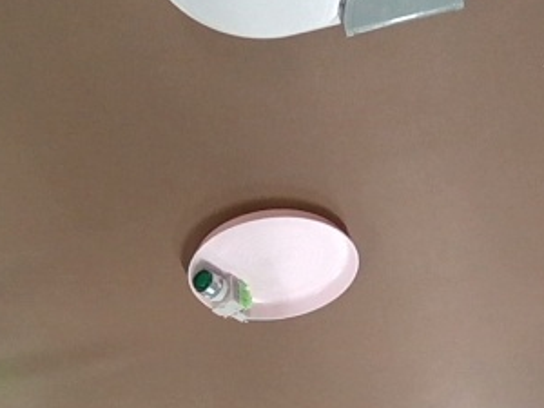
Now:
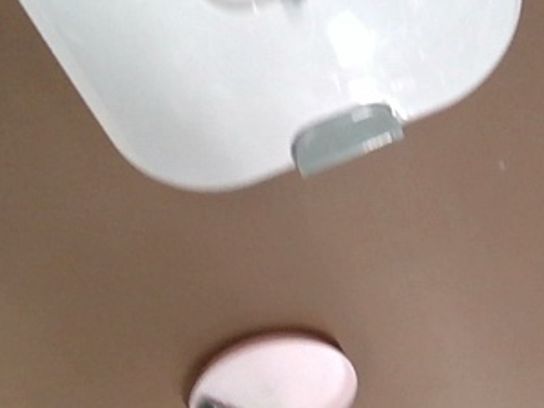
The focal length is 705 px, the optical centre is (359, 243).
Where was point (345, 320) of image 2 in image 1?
[356, 203]
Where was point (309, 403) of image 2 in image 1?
[307, 282]
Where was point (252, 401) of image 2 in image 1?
[251, 273]
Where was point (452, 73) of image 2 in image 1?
out of view
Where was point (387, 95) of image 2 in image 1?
out of view
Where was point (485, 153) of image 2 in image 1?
[532, 47]
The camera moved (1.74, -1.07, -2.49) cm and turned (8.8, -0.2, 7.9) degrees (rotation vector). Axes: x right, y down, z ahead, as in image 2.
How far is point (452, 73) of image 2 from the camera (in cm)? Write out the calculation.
Same point in image 1: out of view, so can't triangulate
Depth by eye ≈ 39.9 cm
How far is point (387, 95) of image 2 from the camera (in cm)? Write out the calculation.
Same point in image 1: out of view, so can't triangulate
Depth by eye ≈ 39.6 cm
